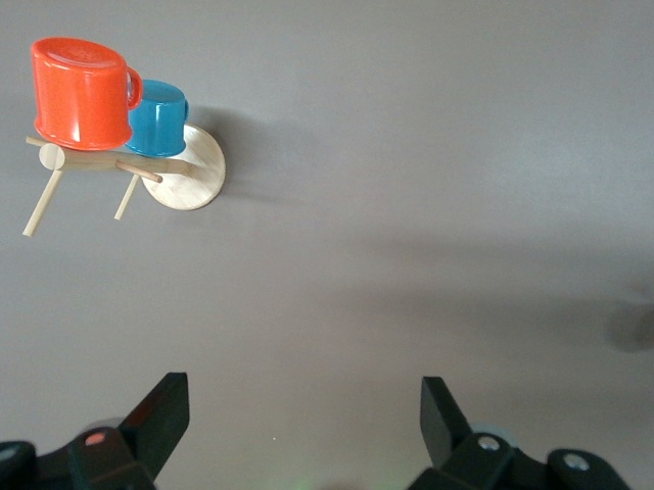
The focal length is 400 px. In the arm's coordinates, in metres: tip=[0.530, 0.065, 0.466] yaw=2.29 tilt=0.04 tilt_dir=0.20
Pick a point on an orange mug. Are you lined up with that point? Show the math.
Orange mug: at (85, 92)
Where the gripper would land: (330, 251)
Error right in the image ≈ -0.186 m
Error up in the image ≈ 0.173 m
Image right, in the arm's axes = (cos(yaw), sin(yaw)) = (cos(2.29), sin(2.29)) = (-0.659, 0.752)
Image up, in the arm's axes = (-sin(yaw), cos(yaw)) = (-0.752, -0.659)
Move = error right * image right + error up * image up = -0.186 * (-0.659, 0.752) + 0.173 * (-0.752, -0.659) = (-0.008, -0.254) m
Target = tip + move = (0.530, 0.065) + (-0.008, -0.254) = (0.522, -0.189) m
Distance to move = sqrt((-0.008)^2 + (-0.254)^2) = 0.254 m
Lined up (within 0.02 m)? 0.254 >= 0.02, so no
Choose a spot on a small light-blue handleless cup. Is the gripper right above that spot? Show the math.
Small light-blue handleless cup: at (159, 116)
Where the gripper would land: (330, 251)
Error right in the image ≈ -0.188 m
Error up in the image ≈ 0.183 m
Image right, in the arm's axes = (cos(yaw), sin(yaw)) = (cos(2.29), sin(2.29)) = (-0.659, 0.752)
Image up, in the arm's axes = (-sin(yaw), cos(yaw)) = (-0.752, -0.659)
Move = error right * image right + error up * image up = -0.188 * (-0.659, 0.752) + 0.183 * (-0.752, -0.659) = (-0.014, -0.262) m
Target = tip + move = (0.530, 0.065) + (-0.014, -0.262) = (0.516, -0.197) m
Distance to move = sqrt((-0.014)^2 + (-0.262)^2) = 0.262 m
Lined up (within 0.02 m)? 0.262 >= 0.02, so no
